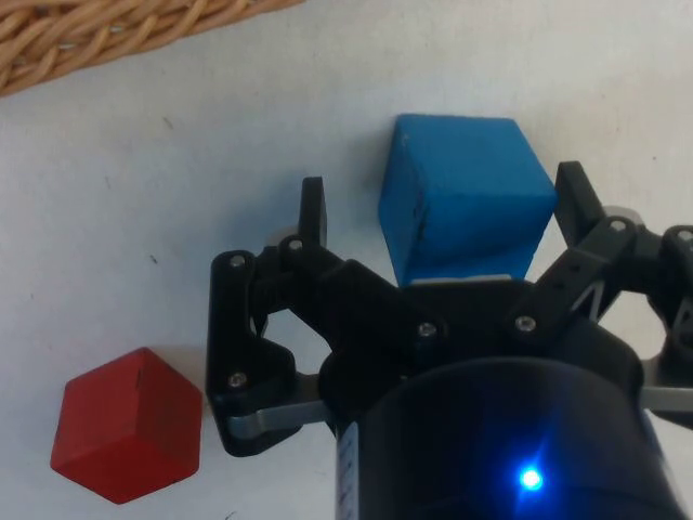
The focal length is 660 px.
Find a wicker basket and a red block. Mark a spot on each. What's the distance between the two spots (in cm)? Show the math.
Wicker basket: pixel (51, 38), depth ≈ 15.4 cm
Red block: pixel (131, 414), depth ≈ 30.0 cm
Gap across the image ≈ 12.2 cm
Depth gap = 30.0 − 15.4 = 14.6 cm
Total distance = √(gap across the image² + depth gap²) = √(12.2² + 14.6²) = 19.0 cm
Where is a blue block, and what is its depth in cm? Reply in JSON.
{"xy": [468, 197], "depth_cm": 21.9}
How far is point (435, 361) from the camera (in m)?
0.133
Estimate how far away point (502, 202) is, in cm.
22.2
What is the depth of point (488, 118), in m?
0.257
